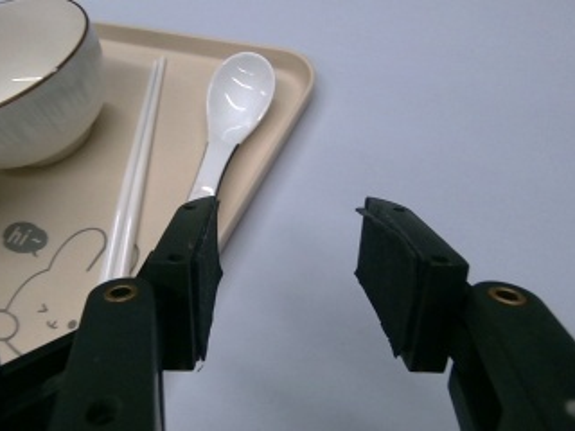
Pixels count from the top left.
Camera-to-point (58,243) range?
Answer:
204 mm
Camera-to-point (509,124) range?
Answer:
225 mm
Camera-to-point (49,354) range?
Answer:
64 mm
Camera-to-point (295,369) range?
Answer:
161 mm
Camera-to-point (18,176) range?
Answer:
234 mm
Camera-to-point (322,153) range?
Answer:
225 mm
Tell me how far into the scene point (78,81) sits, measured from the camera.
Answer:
197 mm
